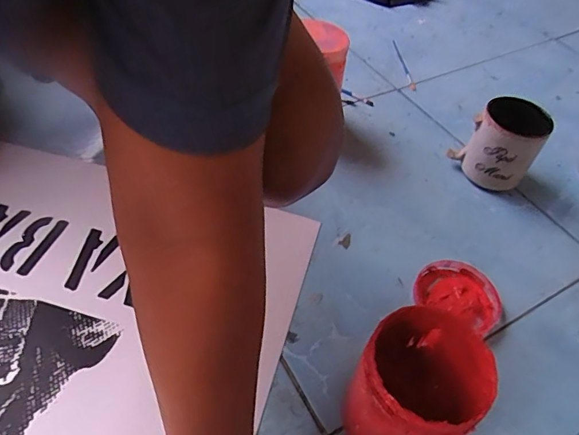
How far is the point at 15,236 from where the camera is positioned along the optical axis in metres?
0.506

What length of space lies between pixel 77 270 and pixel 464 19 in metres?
0.883

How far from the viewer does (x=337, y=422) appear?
0.397 metres

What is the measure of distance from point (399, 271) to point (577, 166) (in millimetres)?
346

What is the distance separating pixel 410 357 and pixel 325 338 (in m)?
0.091

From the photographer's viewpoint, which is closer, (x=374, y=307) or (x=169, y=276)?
(x=169, y=276)

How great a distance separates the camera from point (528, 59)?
83.2 centimetres

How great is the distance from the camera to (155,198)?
215 mm

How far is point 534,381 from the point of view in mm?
427

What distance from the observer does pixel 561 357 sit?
17.55 inches

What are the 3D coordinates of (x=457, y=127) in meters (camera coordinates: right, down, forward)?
(0.261, -0.140, 0.680)

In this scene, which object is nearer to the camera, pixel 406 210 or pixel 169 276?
pixel 169 276

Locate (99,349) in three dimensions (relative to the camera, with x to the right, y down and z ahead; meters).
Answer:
(-0.183, 0.128, 0.424)

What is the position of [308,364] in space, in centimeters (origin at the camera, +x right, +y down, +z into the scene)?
(1.9, 14.4, 42.9)

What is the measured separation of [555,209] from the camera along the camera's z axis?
0.573 m

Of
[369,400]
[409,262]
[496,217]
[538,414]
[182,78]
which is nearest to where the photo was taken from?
[182,78]

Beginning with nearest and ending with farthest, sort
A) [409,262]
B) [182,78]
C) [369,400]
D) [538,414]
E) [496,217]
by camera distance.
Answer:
[182,78] → [369,400] → [538,414] → [409,262] → [496,217]

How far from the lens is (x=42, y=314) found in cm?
44.1

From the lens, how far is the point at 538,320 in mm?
469

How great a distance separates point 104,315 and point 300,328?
7.94 inches

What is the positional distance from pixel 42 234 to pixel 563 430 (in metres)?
0.576

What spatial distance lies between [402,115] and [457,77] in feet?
0.553
